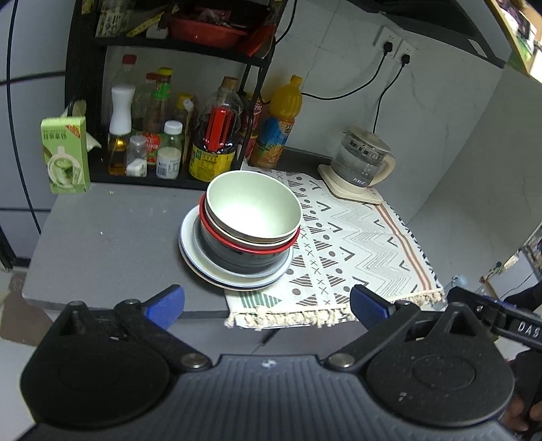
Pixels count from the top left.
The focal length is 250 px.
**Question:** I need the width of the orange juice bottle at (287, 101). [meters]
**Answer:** ~0.065 m

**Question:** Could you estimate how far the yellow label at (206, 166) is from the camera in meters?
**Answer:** ~0.518 m

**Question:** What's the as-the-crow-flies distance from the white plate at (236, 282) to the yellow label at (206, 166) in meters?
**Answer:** ~0.271 m

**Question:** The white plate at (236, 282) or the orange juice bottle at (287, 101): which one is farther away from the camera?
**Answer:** the orange juice bottle

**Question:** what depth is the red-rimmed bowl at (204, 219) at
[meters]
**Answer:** ~0.349 m

